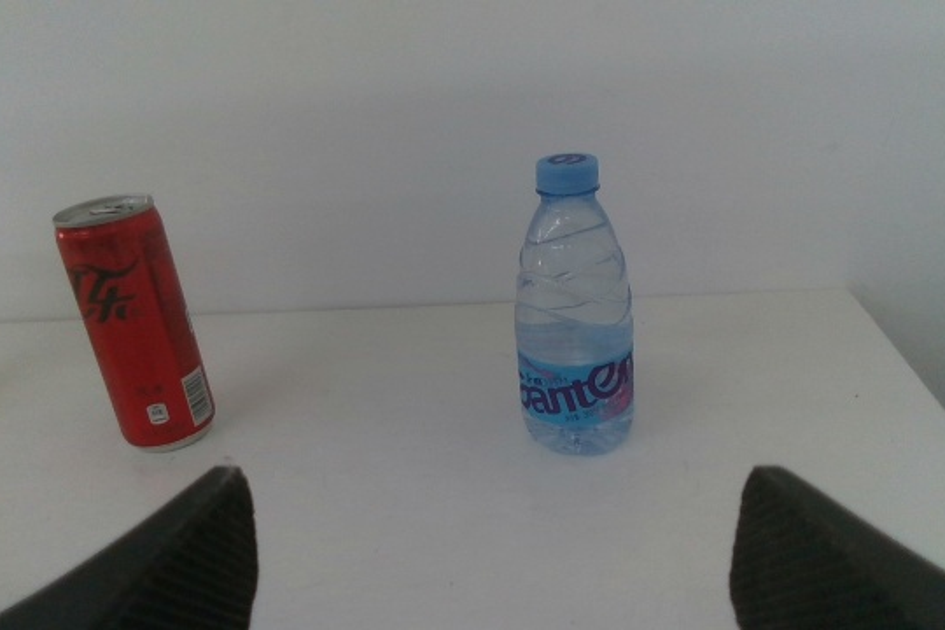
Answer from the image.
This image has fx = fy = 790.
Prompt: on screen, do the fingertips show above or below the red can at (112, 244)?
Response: below

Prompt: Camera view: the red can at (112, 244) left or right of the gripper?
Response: left

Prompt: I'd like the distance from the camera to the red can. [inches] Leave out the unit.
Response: 16.7

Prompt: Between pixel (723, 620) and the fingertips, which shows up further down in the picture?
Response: pixel (723, 620)

